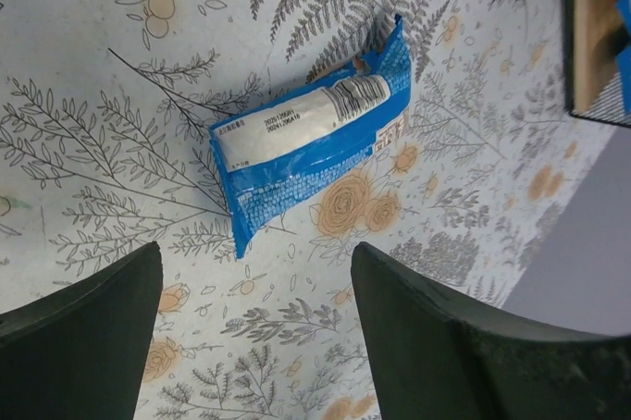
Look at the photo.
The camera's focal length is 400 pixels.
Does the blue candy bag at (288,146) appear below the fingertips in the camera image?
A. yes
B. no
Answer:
B
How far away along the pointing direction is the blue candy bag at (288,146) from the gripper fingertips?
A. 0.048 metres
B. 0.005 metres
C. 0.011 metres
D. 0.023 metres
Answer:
A
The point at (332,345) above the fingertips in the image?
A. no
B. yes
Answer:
A
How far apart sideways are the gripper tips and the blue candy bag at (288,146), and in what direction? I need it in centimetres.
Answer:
1.4 centimetres to the right.
